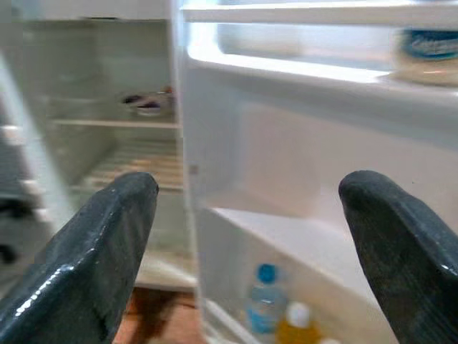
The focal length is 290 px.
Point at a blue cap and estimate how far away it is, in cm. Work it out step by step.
Location: (266, 270)
Opposite edges: (257, 274), (276, 274)
Size in pixels = 276 − 257 = 19 px
Actual size ≈ 3.0 cm
Distance from the camera = focal length × actual size ÷ size in pixels = 290 × 3.0 ÷ 19 = 45.8 cm
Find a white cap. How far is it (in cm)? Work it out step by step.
Location: (298, 312)
Opposite edges: (286, 312), (310, 317)
Size in pixels = √((310 − 286)² + (317 − 312)²) = 25 px
Actual size ≈ 3.4 cm
Distance from the camera = focal length × actual size ÷ size in pixels = 290 × 3.4 ÷ 25 = 39.4 cm
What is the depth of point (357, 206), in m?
0.09
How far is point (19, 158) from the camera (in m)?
0.61
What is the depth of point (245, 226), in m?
0.39
